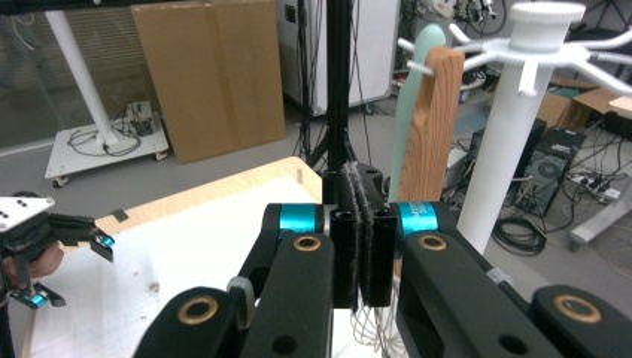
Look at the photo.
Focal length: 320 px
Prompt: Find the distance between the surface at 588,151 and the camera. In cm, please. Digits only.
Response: 202.1

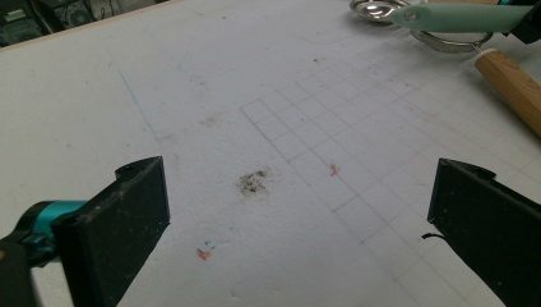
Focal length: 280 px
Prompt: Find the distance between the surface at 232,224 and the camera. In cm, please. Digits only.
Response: 16.5

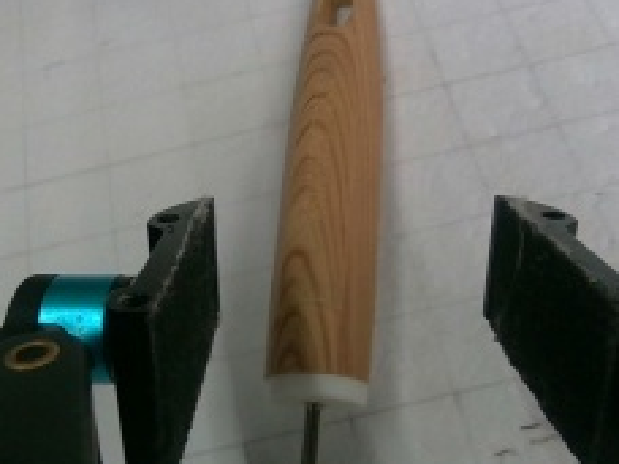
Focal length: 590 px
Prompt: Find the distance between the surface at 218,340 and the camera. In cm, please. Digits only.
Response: 14.0

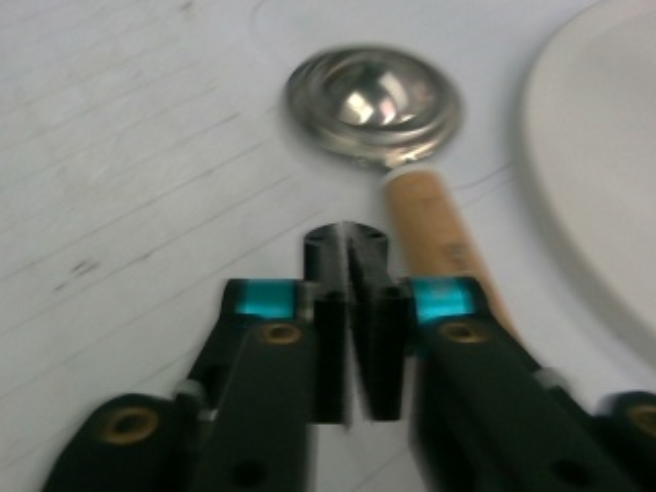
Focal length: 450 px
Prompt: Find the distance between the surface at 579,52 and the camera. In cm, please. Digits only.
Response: 18.6

